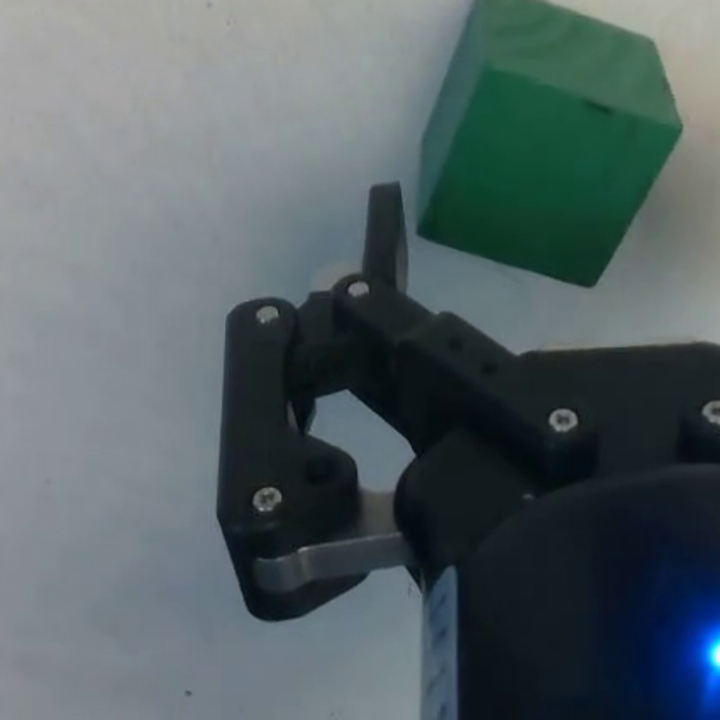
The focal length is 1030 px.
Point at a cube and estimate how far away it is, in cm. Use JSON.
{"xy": [548, 134], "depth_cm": 23.1}
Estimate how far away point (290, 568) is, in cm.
14.7
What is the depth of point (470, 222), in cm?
24.7
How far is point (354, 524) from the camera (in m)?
0.151
